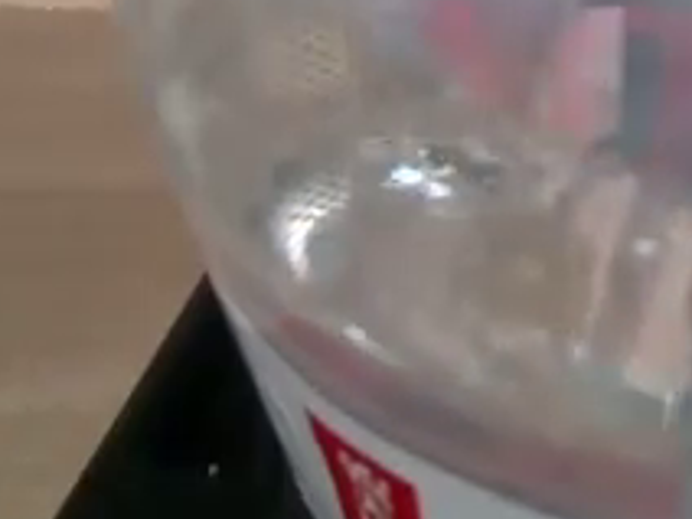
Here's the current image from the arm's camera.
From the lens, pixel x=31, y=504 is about 39.4 cm away.
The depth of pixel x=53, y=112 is 50.1 cm.
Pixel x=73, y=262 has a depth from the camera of 45.5 cm.
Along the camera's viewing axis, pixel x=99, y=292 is 44.8 cm out.
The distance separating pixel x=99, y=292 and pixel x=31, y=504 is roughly 9.1 cm.
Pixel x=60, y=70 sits 51.8 cm from the camera.
